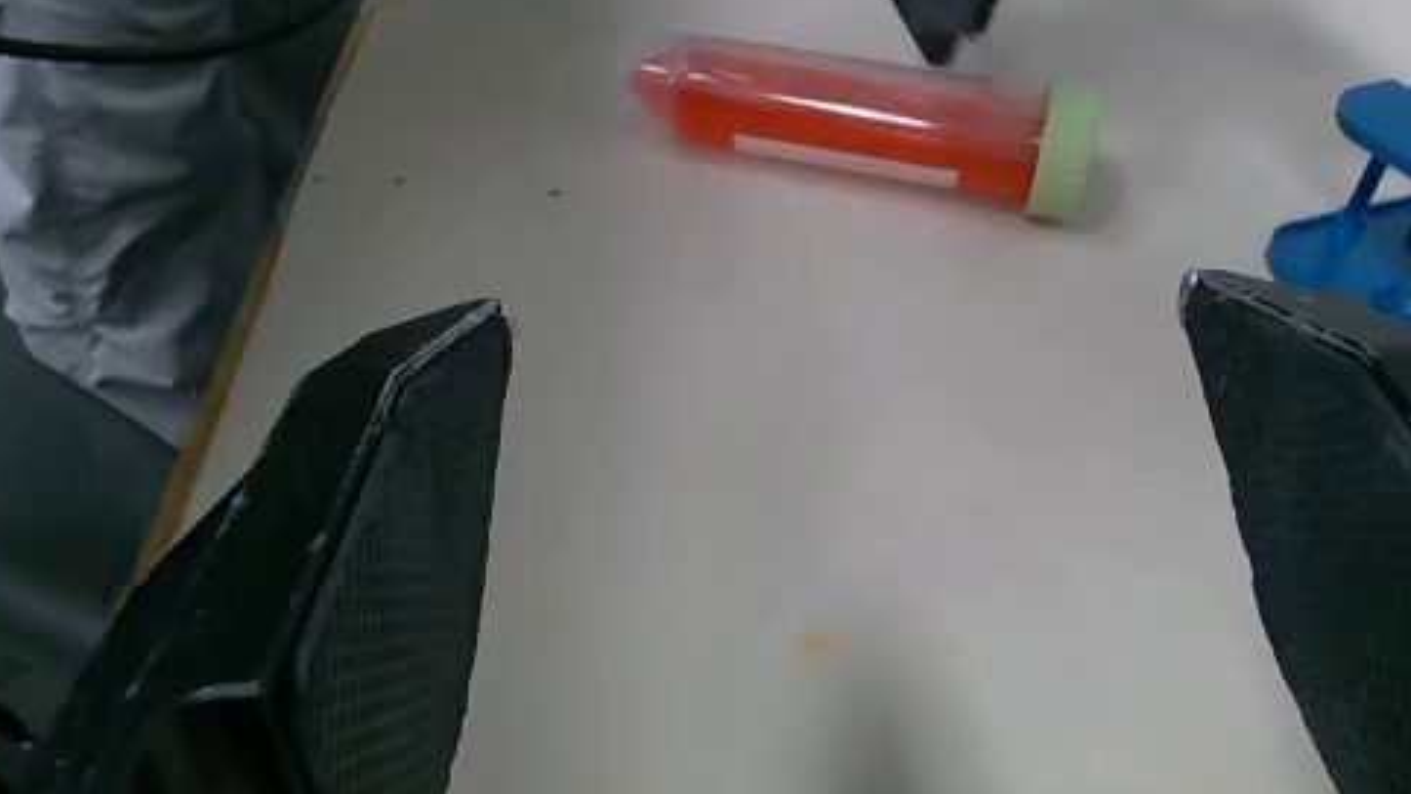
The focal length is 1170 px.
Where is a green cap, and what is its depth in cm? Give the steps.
Position in the image: (1072, 112)
Edge pixels: (1052, 220), (1081, 85)
Size in the image = sqrt((1081 - 1052)**2 + (220 - 85)**2) = 138 px
Real size ~ 3.1 cm
Distance from the camera = focal length * real size / size in the image = 1170 * 3.1 / 138 = 26.3 cm
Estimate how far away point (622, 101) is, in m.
0.297
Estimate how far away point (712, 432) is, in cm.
21.2
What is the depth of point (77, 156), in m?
0.837
